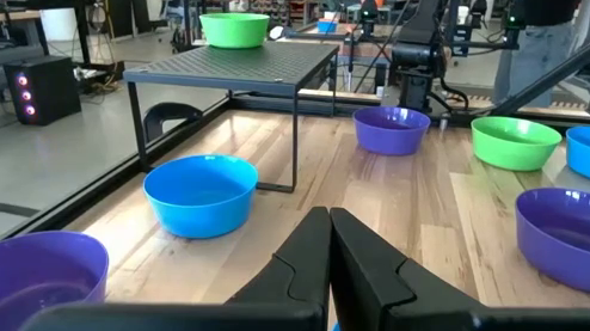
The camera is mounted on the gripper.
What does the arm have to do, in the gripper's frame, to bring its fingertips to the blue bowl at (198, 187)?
left 0.130 meters, down 0.130 meters, forward 0.325 meters
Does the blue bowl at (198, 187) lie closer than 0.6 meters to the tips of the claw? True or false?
true
